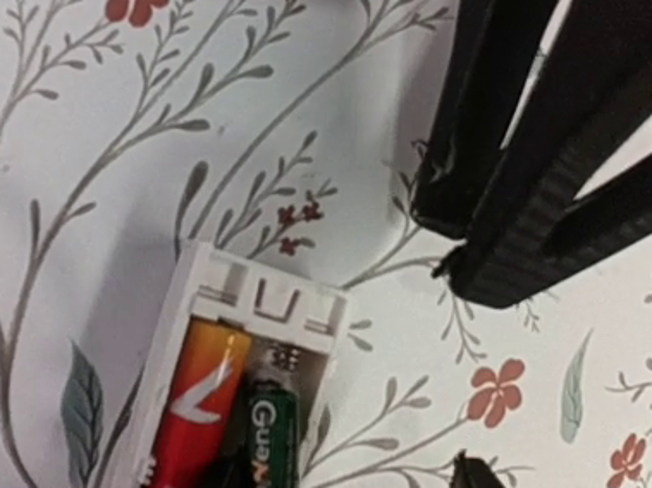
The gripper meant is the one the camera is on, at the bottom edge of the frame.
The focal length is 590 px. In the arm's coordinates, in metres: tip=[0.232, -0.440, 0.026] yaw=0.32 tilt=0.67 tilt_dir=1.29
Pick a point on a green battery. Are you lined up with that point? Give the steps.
Green battery: pixel (272, 404)
Going straight down, the gripper lands at: (305, 442)
Offset right in the picture ≈ -0.015 m
Offset up in the picture ≈ 0.016 m
Picture right, in the arm's axes = (cos(yaw), sin(yaw)) = (cos(0.32), sin(0.32)) = (0.949, 0.315)
Picture up, in the arm's axes = (-sin(yaw), cos(yaw)) = (-0.315, 0.949)
Move = offset right * picture right + offset up * picture up = -0.015 * (0.949, 0.315) + 0.016 * (-0.315, 0.949) = (-0.019, 0.010) m
New position = tip + move = (0.232, -0.440) + (-0.019, 0.010) = (0.213, -0.430) m
Length of the move = sqrt((-0.019)^2 + 0.010^2) = 0.021 m
Lined up (within 0.02 m)? 0.021 >= 0.02, so no
